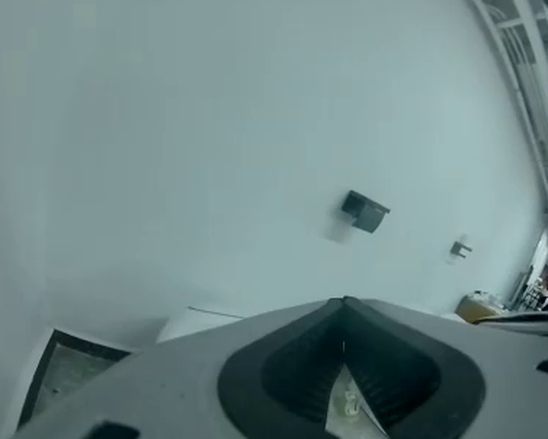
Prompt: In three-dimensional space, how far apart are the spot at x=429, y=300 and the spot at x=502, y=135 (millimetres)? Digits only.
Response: 1502

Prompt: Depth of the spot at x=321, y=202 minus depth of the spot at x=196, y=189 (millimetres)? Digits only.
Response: 135

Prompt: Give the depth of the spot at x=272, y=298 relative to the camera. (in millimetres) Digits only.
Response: 982

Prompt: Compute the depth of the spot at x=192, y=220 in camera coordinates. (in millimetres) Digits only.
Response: 770

